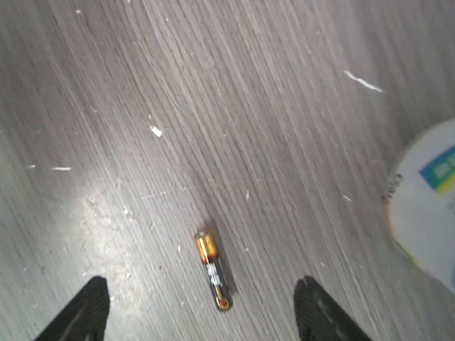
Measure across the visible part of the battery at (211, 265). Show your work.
True size ≈ 4.5 cm
Opposite edges: (201, 230), (226, 310)
Size in the image = √((226 − 201)² + (310 − 230)²) = 84 px
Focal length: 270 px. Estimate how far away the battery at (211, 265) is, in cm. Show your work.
Depth = focal length × true size / size in the image = 270 × 4.5 / 84 = 14.5 cm
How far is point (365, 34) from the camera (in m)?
0.14
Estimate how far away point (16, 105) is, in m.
0.15
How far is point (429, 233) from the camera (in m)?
0.12
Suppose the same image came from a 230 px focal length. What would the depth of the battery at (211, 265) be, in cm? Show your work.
Depth = focal length × true size / size in the image = 230 × 4.5 / 84 = 12.3 cm
